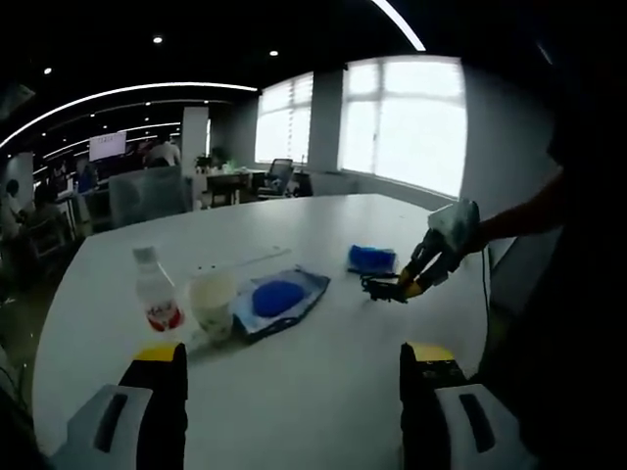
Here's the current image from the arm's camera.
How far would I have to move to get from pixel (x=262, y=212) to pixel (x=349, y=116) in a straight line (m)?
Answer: 2.577m.
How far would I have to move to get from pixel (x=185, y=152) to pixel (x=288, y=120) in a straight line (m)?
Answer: 2.982m.
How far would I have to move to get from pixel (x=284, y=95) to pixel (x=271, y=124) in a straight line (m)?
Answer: 0.748m.
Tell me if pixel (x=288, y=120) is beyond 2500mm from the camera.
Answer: Yes.
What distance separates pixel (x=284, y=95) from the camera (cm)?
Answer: 346.5cm.
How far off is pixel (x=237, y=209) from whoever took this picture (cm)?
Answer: 99.2cm.
